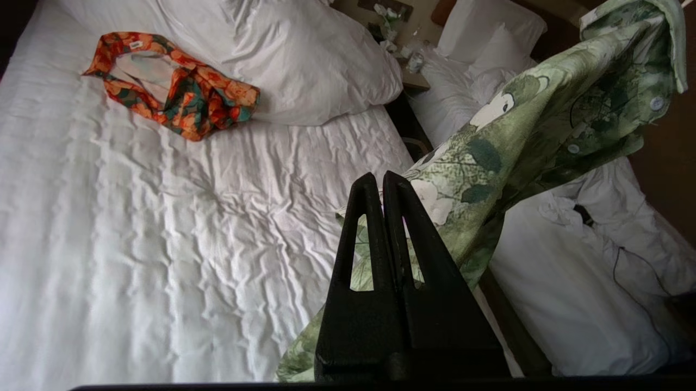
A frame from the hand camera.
- the cloth at (158, 80) length estimate (meters): 0.4
- width (the cloth at (158, 80)) (meters): 0.2
- the cloth at (158, 80) depth (meters): 0.9
